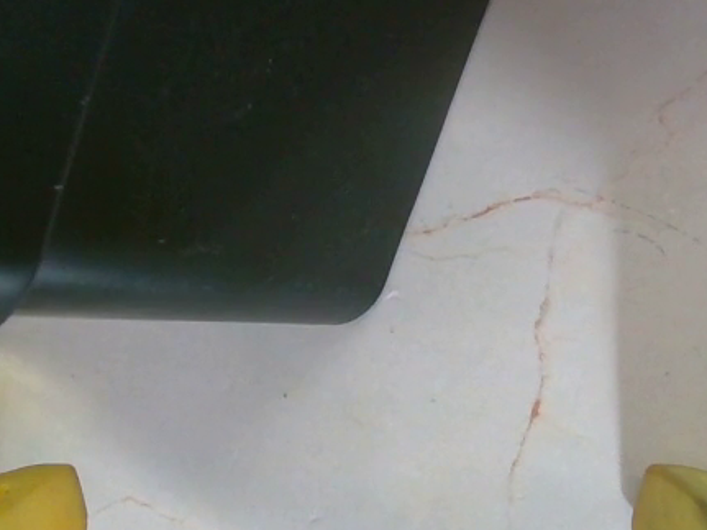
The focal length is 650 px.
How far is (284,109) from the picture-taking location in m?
0.082

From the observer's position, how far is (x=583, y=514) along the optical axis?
9.9 centimetres

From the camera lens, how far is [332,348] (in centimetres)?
12.6

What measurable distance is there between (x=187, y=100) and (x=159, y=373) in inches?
3.84

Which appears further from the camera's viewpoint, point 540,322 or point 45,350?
point 45,350

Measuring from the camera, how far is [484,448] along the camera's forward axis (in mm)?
108

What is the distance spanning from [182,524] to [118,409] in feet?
0.110

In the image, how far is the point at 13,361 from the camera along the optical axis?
0.185 metres

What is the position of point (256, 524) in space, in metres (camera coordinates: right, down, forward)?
(-0.020, 0.054, 0.132)

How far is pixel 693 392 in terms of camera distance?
9.2 cm

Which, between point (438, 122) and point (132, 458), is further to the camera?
point (132, 458)

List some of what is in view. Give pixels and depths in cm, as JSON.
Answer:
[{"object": "table", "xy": [655, 204], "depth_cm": 9.7}]

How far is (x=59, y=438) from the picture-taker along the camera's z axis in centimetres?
17.0

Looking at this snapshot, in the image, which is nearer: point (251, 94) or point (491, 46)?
point (251, 94)

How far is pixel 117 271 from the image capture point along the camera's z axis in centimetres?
7.1

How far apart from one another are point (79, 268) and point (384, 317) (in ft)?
0.212

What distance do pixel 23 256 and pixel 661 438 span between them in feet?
0.286

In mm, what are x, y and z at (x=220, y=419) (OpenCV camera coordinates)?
(-29, 34, 140)
